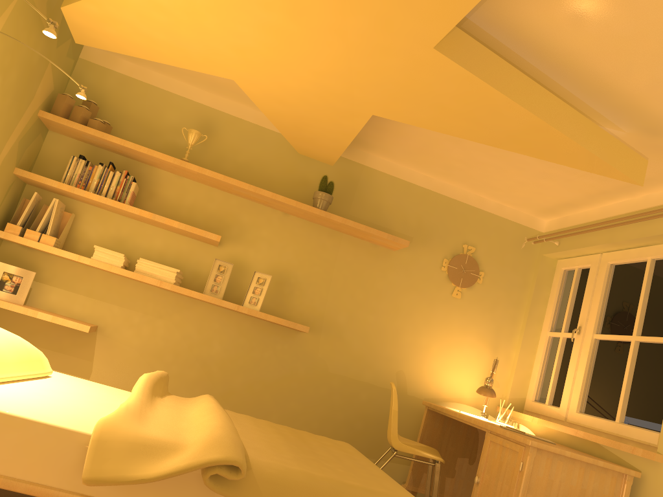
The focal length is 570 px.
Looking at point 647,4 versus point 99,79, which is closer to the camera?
point 647,4

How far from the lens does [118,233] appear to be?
13.0ft

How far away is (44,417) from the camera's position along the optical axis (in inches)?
71.2

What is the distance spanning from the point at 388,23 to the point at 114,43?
1.76 m

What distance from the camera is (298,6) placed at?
238 centimetres

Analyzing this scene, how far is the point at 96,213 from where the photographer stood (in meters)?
3.94

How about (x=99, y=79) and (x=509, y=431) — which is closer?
(x=509, y=431)

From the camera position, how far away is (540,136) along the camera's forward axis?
2.85 m

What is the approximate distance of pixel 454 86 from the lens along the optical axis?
263cm

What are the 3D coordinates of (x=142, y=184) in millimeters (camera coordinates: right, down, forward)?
(-1327, -453, 4036)

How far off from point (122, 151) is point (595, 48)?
9.63 ft

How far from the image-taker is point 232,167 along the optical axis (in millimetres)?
4198

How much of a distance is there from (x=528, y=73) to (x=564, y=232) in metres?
1.70

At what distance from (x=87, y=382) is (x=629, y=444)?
303cm

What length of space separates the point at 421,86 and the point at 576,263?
2.39 metres

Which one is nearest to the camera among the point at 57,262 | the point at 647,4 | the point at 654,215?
the point at 647,4

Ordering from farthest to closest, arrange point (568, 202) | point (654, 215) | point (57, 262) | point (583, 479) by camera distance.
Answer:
point (568, 202), point (57, 262), point (654, 215), point (583, 479)

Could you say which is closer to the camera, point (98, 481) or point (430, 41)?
point (98, 481)

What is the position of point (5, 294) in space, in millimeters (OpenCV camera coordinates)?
(-2014, 286, 3548)

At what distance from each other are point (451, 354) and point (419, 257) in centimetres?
78

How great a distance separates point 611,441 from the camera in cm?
325

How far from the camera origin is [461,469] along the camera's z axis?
418 cm

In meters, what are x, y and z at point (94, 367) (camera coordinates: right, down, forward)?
(-1.58, 0.79, 3.83)
